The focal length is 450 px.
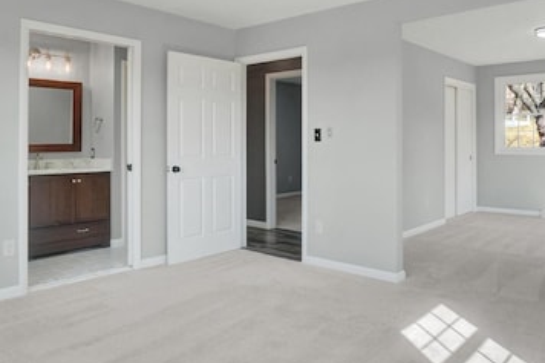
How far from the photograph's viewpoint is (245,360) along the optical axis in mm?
2618

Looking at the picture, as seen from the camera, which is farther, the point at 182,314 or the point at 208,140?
the point at 208,140

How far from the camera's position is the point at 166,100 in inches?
180

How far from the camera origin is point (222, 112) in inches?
197

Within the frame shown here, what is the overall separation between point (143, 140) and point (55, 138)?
5.11 ft

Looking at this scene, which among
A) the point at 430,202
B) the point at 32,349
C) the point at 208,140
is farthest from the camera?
the point at 430,202

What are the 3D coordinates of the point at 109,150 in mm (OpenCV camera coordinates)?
(-1833, -375, 5390)

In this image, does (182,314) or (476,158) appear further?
(476,158)

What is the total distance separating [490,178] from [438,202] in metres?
1.79

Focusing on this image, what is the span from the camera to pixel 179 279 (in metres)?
4.15

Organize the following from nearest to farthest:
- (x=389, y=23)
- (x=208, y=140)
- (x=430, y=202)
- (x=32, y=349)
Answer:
1. (x=32, y=349)
2. (x=389, y=23)
3. (x=208, y=140)
4. (x=430, y=202)

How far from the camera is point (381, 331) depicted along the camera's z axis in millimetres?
2919

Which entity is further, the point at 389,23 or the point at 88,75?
the point at 88,75

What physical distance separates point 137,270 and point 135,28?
89.2 inches

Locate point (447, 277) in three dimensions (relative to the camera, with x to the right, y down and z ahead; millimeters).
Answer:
(1557, 840, 3966)

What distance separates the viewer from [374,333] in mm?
2901

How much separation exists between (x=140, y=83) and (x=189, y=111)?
0.55 metres

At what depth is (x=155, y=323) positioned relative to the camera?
3.18 meters

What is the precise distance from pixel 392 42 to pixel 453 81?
3255mm

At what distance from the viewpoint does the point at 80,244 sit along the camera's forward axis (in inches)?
204

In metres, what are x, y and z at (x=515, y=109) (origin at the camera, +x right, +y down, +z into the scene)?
(4.01, -1.19, 7.03)

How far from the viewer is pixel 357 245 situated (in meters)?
4.23

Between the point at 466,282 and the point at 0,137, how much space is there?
3893 mm
